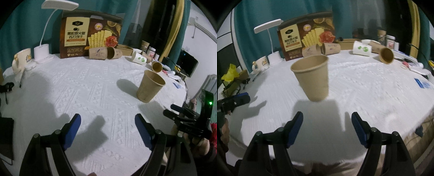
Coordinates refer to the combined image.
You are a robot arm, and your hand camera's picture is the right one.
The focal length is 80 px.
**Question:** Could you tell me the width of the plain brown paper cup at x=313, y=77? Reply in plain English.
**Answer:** Roughly 6.0 centimeters.

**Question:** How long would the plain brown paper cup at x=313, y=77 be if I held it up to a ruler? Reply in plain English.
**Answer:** Roughly 10.0 centimeters at its longest.

